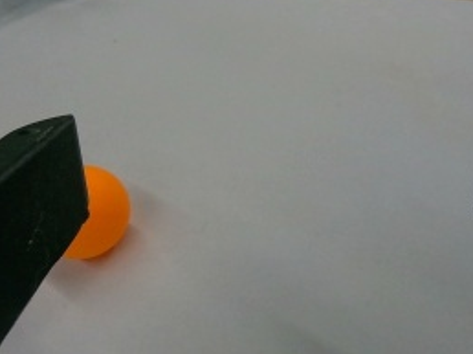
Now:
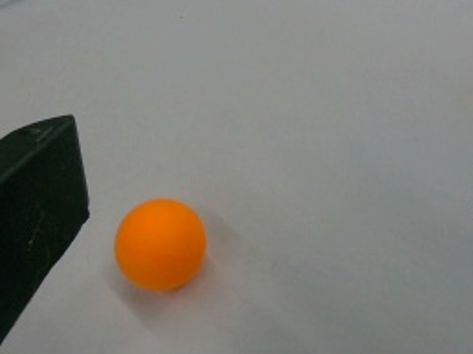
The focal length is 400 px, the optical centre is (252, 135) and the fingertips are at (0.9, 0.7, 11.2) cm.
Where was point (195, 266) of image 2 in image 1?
[118, 234]
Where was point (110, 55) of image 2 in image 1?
[45, 77]
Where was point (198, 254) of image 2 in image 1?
[123, 222]
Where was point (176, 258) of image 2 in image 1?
[99, 225]
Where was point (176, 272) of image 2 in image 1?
[99, 239]
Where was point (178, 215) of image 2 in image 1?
[102, 183]
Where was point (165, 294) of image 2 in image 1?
[85, 261]
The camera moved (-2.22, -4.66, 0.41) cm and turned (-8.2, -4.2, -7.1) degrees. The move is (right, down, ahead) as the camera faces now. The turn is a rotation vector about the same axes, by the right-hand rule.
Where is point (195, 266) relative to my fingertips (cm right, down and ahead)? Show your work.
Same point in image 1: (118, 234)
Lens distortion: small
Without the rotation = (118, 234) rotated by (8.2, 4.2, 7.1) degrees = (145, 159)
Shift in y = 159 - 266 = -107 px
Pixels from centre = 159 - 135 = 24 px
Depth = (focal length * move down - pixels from centre * move ahead) / shift = (400 * (-4.66) - 24 * 0.41) / (-107) = (-1864 - 9.84) / (-107) = -1873.84 / (-107) = 17.5 cm
Right of the camera = (x - centre x) * depth / focal length = (195 - 252) * 17.5 / 400 = -2.5 cm
Down from the camera = (y - centre y) * depth / focal length = (266 - 135) * 17.5 / 400 = 5.7 cm
From the fingertips = (right, down, depth) - fingertips = (-2.5, 5.7, 17.5) - (0.9, 0.7, 11.2) = (-3.4, 5.0, 6.3) cm
Between the fingers? no
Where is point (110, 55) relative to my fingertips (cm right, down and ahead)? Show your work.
Same point in image 1: (45, 77)
Lens distortion: small
Without the rotation = (45, 77) rotated by (8.2, 4.2, 7.1) degrees = (86, -4)
Shift in y = -4 - 55 = -59 px
Pixels from centre = -4 - 135 = -139 px
Depth = (focal length * move down - pixels from centre * move ahead) / shift = (400 * (-4.66) - (-139) * 0.41) / (-59) = (-1864 - (-56.99)) / (-59) = -1807.01 / (-59) = 30.6 cm
Right of the camera = (x - centre x) * depth / focal length = (110 - 252) * 30.6 / 400 = -10.9 cm
Down from the camera = (y - centre y) * depth / focal length = (55 - 135) * 30.6 / 400 = -6.1 cm
From the fingertips = (right, down, depth) - fingertips = (-10.9, -6.1, 30.6) - (0.9, 0.7, 11.2) = (-11.8, -6.8, 19.4) cm
Between the fingers? no
